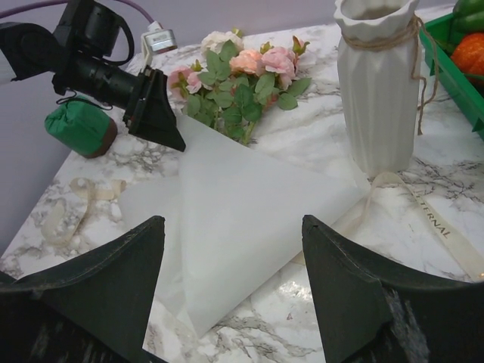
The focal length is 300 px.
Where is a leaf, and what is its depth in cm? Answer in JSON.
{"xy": [286, 101], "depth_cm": 56.7}
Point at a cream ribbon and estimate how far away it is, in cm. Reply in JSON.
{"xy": [457, 245], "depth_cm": 34.5}
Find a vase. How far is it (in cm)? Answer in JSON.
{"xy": [379, 86], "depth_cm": 28.7}
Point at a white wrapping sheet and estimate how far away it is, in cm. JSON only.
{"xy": [236, 203], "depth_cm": 43.6}
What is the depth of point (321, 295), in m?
0.112
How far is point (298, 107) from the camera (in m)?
0.556
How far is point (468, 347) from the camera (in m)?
0.043
